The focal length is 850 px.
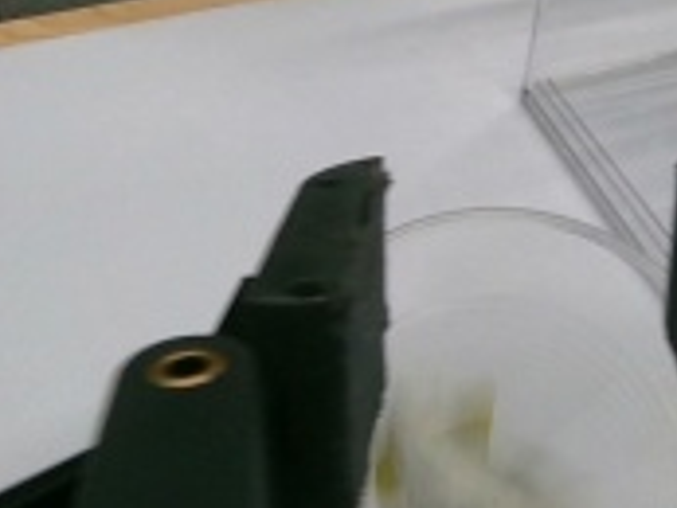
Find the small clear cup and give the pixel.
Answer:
(538,435)

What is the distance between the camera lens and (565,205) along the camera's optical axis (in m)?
0.27

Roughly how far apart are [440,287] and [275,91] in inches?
6.94

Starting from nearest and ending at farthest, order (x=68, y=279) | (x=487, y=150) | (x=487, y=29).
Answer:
(x=68, y=279) < (x=487, y=150) < (x=487, y=29)

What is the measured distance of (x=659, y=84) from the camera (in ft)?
0.72

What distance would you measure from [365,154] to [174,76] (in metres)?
0.08

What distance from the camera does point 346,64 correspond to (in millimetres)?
318

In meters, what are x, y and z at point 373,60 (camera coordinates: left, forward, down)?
(-0.014, 0.319, -0.074)

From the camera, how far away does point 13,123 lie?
0.30 metres

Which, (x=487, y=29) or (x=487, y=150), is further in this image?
(x=487, y=29)

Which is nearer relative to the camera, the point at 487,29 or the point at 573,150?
the point at 573,150

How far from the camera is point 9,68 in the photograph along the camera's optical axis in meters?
0.32

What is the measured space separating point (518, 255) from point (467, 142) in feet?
0.49

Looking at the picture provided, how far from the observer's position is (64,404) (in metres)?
0.23

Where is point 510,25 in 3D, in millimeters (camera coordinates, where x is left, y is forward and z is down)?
(-69, 331, -92)

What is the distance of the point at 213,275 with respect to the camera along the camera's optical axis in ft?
0.85

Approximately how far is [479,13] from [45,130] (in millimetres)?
169

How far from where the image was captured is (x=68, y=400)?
237 mm
